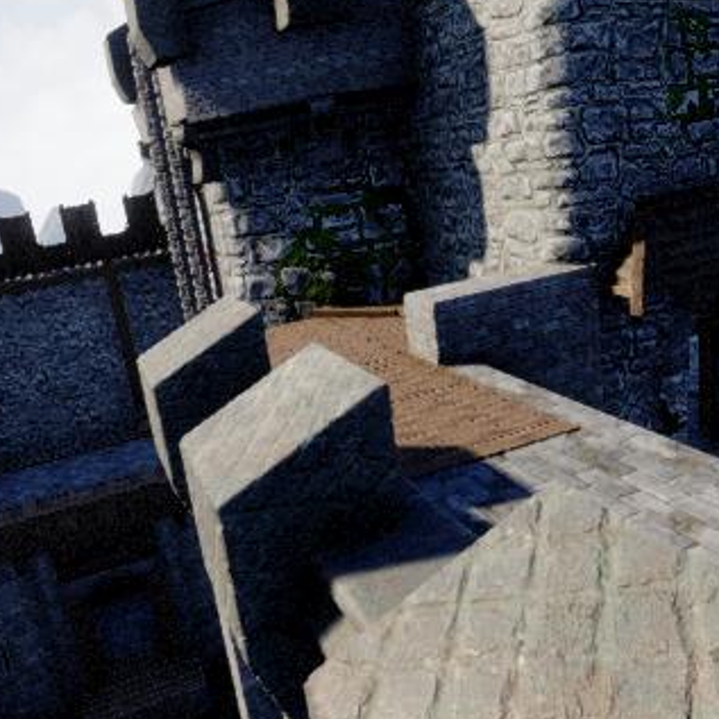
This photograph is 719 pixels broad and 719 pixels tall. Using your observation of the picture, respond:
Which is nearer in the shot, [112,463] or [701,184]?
[701,184]

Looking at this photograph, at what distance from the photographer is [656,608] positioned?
2.38 meters

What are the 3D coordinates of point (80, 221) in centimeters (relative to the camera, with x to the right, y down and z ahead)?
(-937, -460, 2348)

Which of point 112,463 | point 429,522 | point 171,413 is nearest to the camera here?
point 429,522

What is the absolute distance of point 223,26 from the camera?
14.5m

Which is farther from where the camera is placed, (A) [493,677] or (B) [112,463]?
(B) [112,463]

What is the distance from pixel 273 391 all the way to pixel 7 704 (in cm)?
1740

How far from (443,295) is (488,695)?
30.6 feet

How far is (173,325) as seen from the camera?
24.5 m

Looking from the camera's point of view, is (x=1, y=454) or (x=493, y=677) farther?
(x=1, y=454)

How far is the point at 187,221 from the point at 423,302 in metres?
8.89

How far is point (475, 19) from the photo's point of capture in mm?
12829

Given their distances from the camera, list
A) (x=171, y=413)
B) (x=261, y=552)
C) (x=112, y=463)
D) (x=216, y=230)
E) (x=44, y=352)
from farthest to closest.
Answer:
(x=44, y=352), (x=112, y=463), (x=216, y=230), (x=171, y=413), (x=261, y=552)

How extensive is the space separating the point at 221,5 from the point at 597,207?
8.40 m

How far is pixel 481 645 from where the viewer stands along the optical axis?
2.57 metres

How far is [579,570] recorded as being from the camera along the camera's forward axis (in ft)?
8.68

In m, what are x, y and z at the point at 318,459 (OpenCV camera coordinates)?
(-0.27, 0.63, 4.53)

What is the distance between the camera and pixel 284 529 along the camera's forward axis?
454 centimetres

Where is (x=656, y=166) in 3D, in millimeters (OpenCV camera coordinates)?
(4747, -3116, 12323)

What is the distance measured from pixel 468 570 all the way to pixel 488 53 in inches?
458

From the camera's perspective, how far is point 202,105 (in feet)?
50.0

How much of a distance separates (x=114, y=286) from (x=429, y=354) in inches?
595

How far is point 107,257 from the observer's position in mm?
24073
